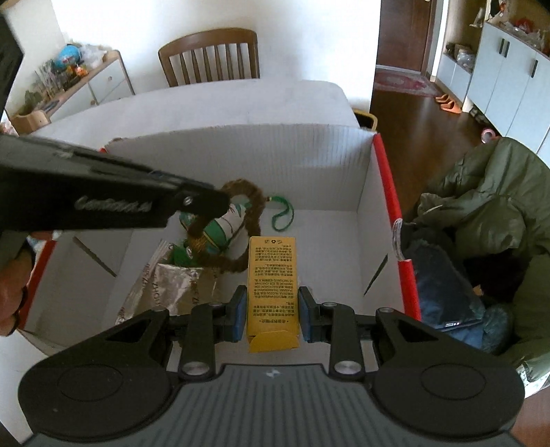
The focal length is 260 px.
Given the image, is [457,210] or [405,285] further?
[457,210]

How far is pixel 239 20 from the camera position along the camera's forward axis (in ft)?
2.93

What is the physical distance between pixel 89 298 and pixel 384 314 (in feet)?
0.86

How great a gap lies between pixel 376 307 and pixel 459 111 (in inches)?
98.81

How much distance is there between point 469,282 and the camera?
0.40m

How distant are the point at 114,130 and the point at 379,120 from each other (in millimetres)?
1757

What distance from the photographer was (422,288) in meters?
0.40

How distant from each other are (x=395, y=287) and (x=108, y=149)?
293 millimetres

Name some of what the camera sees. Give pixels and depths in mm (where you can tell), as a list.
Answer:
- green jacket (482, 214): 420 mm
- wooden chair (206, 39): 879 mm
- ring (256, 207)
- green cord (283, 216)
- green-and-white pouch (223, 233)
- white cardboard box (275, 162): 239 mm

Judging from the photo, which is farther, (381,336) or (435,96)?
(435,96)

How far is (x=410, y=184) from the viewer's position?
1.32 meters

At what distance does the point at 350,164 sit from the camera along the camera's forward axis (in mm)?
229

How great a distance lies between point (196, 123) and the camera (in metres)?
0.42

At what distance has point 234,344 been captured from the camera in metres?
0.20

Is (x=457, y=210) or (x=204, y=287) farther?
(x=457, y=210)

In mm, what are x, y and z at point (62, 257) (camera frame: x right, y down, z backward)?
(-190, 29, -173)

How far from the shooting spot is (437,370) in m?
0.05

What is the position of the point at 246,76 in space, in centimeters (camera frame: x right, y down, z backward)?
(-12.9, -66.7, -103.3)
